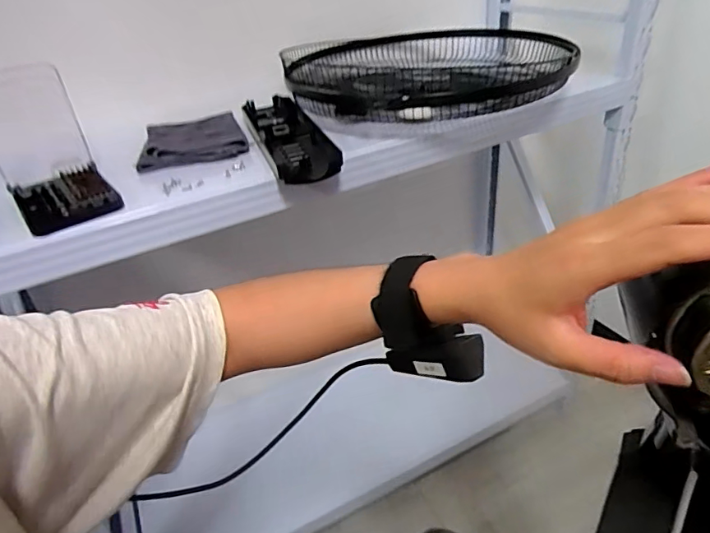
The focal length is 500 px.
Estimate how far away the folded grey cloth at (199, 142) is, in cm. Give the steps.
Endpoints: (136, 164), (248, 144)
True size ≈ 18.1 cm
Apparent size = √((248 − 136)² + (164 − 144)²) = 114 px
Distance = focal length × true size ÷ apparent size = 500 × 18.1 ÷ 114 = 79.4 cm
